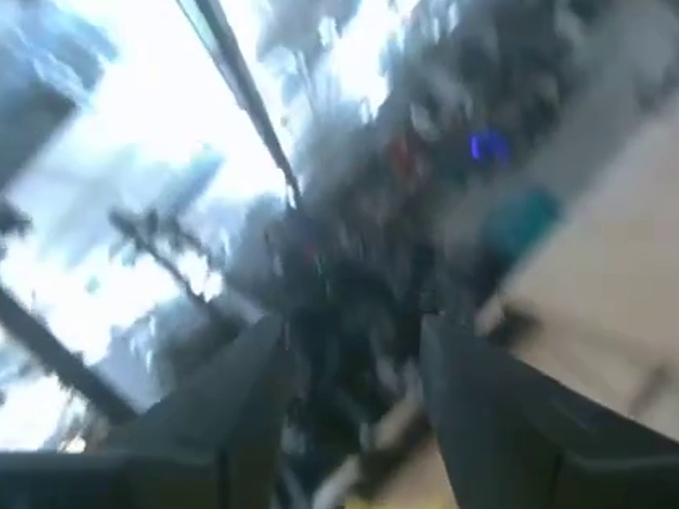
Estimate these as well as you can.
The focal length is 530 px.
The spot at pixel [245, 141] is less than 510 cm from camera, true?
yes
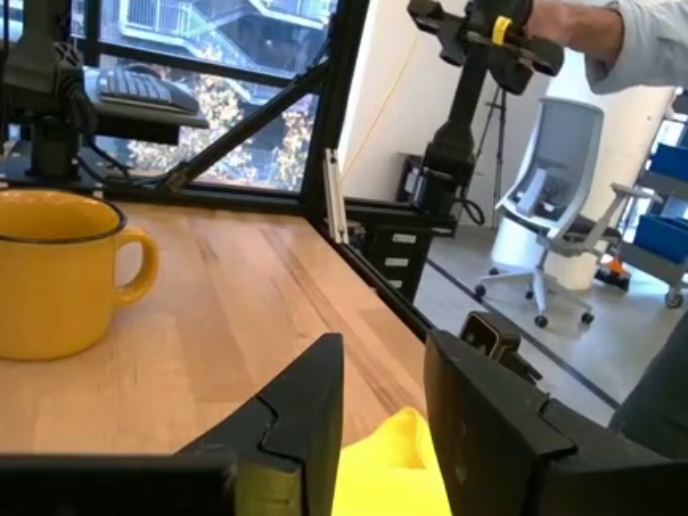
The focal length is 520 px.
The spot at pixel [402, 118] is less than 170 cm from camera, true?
no
